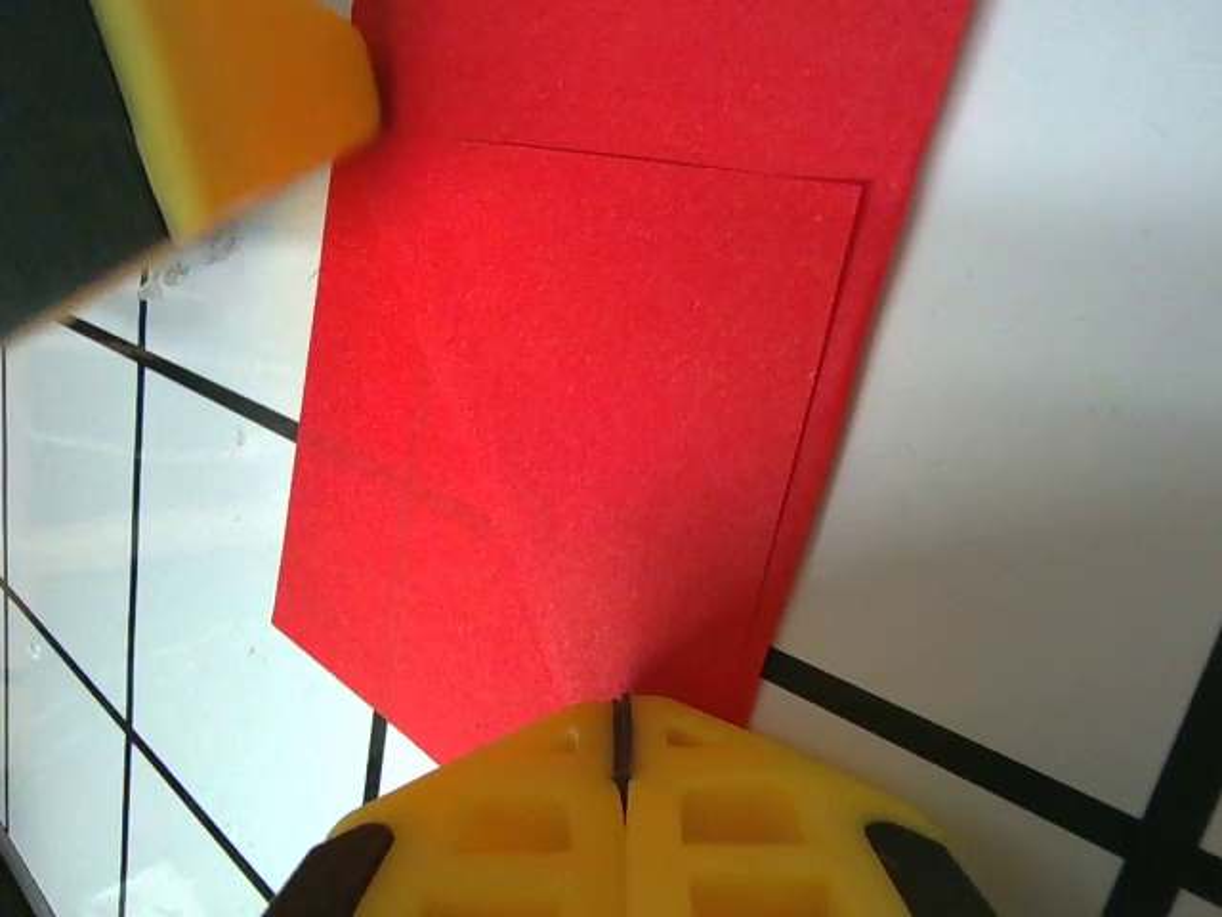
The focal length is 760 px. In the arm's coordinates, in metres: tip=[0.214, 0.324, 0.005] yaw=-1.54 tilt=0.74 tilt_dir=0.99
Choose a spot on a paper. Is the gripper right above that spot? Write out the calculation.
Paper: pixel (575, 423)
Going straight down, the gripper lands at: (638, 738)
Error right in the image ≈ -0.008 m
Error up in the image ≈ 0.040 m
Image right, in the arm's axes = (cos(yaw), sin(yaw)) = (cos(-1.54), sin(-1.54)) = (0.031, -1.000)
Image up, in the arm's axes = (-sin(yaw), cos(yaw)) = (1.000, 0.031)
Move = error right × image right + error up × image up = -0.008 × (0.031, -1.000) + 0.040 × (1.000, 0.031) = (0.040, 0.009) m
New position = tip + move = (0.214, 0.324) + (0.040, 0.009) = (0.254, 0.333) m
Length of the move = √(0.040² + 0.009²) = 0.041 m
Lined up (within 0.02 m)? 0.041 ≥ 0.02, so no
